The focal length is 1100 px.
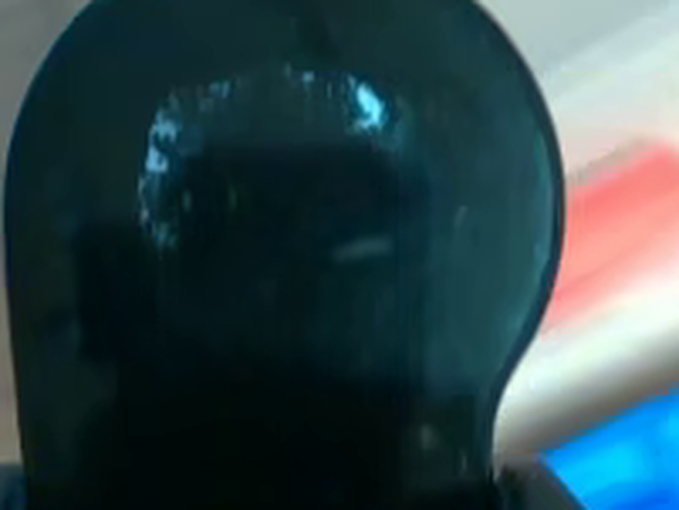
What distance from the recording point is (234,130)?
8.1 centimetres

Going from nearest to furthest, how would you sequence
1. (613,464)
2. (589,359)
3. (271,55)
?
(271,55) < (613,464) < (589,359)

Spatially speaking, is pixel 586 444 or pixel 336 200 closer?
pixel 336 200

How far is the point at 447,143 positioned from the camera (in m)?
0.09

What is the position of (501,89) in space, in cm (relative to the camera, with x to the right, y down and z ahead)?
(1.3, -1.3, 8.7)

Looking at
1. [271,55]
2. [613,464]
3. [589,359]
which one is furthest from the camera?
[589,359]

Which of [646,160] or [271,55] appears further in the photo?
[646,160]

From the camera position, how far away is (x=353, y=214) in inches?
3.27

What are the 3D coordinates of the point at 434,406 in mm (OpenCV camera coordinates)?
(7, 11, 86)

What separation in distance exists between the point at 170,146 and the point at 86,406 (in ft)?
0.07

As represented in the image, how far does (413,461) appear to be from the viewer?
8.7 centimetres

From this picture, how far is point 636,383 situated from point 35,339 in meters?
0.26

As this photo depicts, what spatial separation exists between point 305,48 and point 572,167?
22.4 centimetres

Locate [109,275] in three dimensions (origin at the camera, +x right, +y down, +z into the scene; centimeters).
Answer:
(-1.7, 0.1, 8.2)

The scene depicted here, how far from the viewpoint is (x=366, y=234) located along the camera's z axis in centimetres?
8.3

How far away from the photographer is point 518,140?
3.43 inches

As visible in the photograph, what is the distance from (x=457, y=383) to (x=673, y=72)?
204 millimetres

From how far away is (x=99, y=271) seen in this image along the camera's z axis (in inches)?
3.22

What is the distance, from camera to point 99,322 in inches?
3.24

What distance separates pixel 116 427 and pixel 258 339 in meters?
0.01

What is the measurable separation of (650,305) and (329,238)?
0.853 ft

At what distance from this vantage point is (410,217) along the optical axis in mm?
84

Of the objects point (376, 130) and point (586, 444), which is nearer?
point (376, 130)
